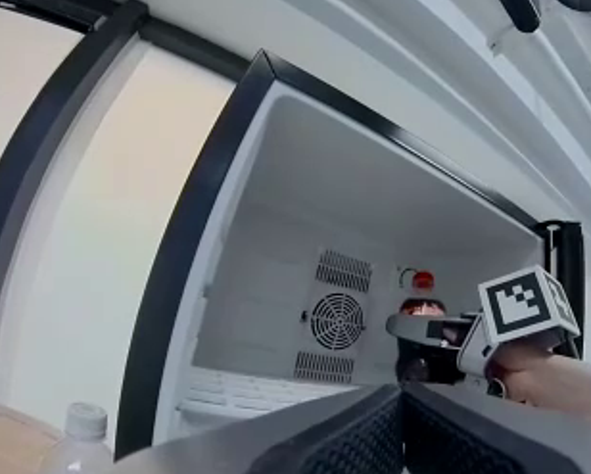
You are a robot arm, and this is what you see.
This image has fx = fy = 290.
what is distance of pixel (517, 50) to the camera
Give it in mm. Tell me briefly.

The camera sees pixel (517, 50) at a depth of 663 millimeters.

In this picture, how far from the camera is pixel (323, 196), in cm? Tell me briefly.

Pixel (323, 196) has a depth from the camera of 33.9 centimeters.

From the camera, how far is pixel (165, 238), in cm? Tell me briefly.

The distance between the lens and pixel (165, 238) is 17.5 centimeters.

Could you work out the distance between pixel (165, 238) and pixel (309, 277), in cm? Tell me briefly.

The real-world distance between pixel (165, 238) and pixel (309, 277) is approximately 25.5 centimeters.

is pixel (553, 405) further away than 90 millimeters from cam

Yes

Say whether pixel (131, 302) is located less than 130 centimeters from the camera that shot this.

Yes

